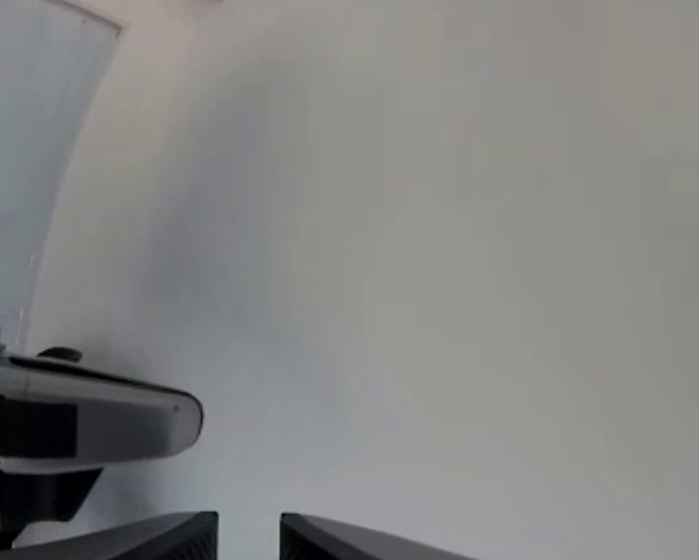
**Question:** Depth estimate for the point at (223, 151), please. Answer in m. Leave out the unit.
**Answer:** 0.688

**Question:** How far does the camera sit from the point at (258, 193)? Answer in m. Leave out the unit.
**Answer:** 0.568

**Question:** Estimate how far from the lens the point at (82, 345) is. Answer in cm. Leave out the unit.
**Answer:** 75.8

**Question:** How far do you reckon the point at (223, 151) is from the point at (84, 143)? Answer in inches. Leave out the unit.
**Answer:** 26.0

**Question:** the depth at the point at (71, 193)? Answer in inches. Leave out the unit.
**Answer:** 31.0

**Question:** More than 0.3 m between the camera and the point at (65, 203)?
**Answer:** yes

